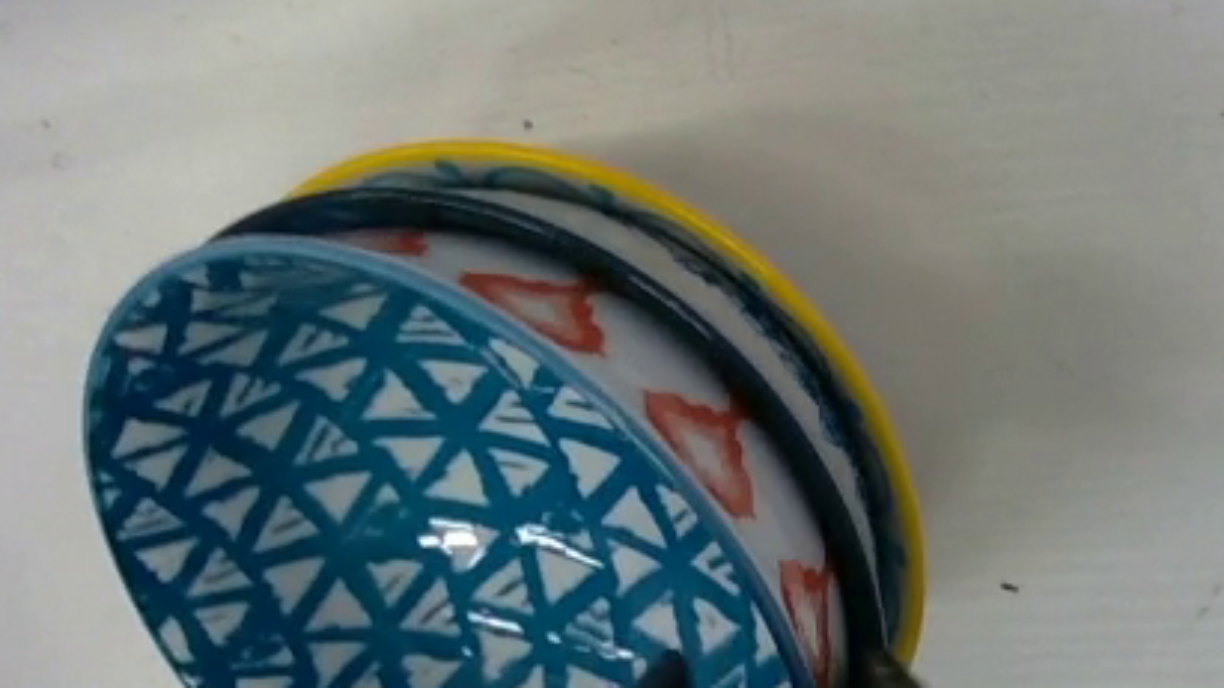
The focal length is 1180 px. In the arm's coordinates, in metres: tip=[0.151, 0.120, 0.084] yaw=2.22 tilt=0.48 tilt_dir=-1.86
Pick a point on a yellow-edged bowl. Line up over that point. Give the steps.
Yellow-edged bowl: pixel (707, 239)
Going straight down, the gripper lands at: (907, 414)
Gap right in the picture ≈ -0.016 m
Gap up in the picture ≈ 0.046 m
Picture right, in the arm's axes = (cos(yaw), sin(yaw)) = (cos(2.22), sin(2.22)) = (-0.605, 0.797)
Picture up, in the arm's axes = (-sin(yaw), cos(yaw)) = (-0.797, -0.605)
Move = gap right × picture right + gap up × picture up = -0.016 × (-0.605, 0.797) + 0.046 × (-0.797, -0.605) = (-0.027, -0.041) m
Goal = tip + move = (0.151, 0.120) + (-0.027, -0.041) = (0.124, 0.079) m
Distance to move = √((-0.027)² + (-0.041)²) = 0.049 m
Lined up before the move (within 0.02 m)? 0.049 ≥ 0.02, so no
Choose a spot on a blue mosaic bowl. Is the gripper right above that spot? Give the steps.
Blue mosaic bowl: pixel (409, 582)
Going straight down, the gripper lands at: (907, 414)
Gap right in the picture ≈ -0.076 m
Gap up in the picture ≈ -0.020 m
Picture right, in the arm's axes = (cos(yaw), sin(yaw)) = (cos(2.22), sin(2.22)) = (-0.605, 0.797)
Picture up, in the arm's axes = (-sin(yaw), cos(yaw)) = (-0.797, -0.605)
Move = gap right × picture right + gap up × picture up = -0.076 × (-0.605, 0.797) + (-0.020) × (-0.797, -0.605) = (0.062, -0.048) m
Goal = tip + move = (0.151, 0.120) + (0.062, -0.048) = (0.213, 0.072) m
Distance to move = √(0.062² + (-0.048)²) = 0.078 m
Lined up (within 0.02 m)? 0.078 ≥ 0.02, so no
